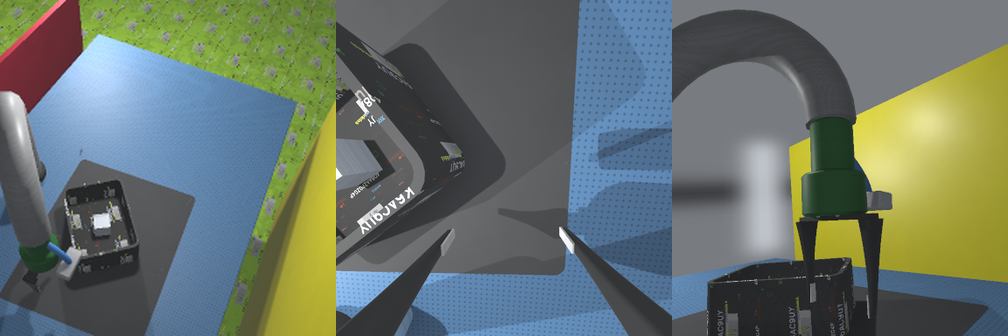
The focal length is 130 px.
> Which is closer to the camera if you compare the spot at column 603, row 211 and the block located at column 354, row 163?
block located at column 354, row 163
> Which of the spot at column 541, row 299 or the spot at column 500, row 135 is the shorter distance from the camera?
spot at column 500, row 135
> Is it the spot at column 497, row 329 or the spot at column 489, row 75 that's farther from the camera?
spot at column 497, row 329
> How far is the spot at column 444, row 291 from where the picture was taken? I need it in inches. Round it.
8
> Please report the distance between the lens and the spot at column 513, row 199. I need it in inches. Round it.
7
